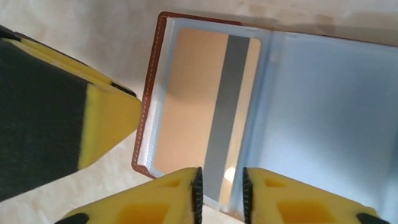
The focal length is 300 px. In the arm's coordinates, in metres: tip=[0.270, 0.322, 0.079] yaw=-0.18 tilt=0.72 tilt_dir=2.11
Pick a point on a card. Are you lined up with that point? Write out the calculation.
Card: at (191, 104)
Where the gripper would land if lowered vertically: (281, 150)
Offset right in the image ≈ -0.052 m
Offset up in the image ≈ 0.021 m
Image right, in the arm's axes = (cos(yaw), sin(yaw)) = (cos(-0.18), sin(-0.18)) = (0.984, -0.179)
Image up, in the arm's axes = (-sin(yaw), cos(yaw)) = (0.179, 0.984)
Move = offset right × image right + offset up × image up = -0.052 × (0.984, -0.179) + 0.021 × (0.179, 0.984) = (-0.047, 0.030) m
Goal = tip + move = (0.270, 0.322) + (-0.047, 0.030) = (0.223, 0.352) m
Distance to move = √((-0.047)² + 0.030²) = 0.056 m
Lined up (within 0.02 m)? 0.056 ≥ 0.02, so no
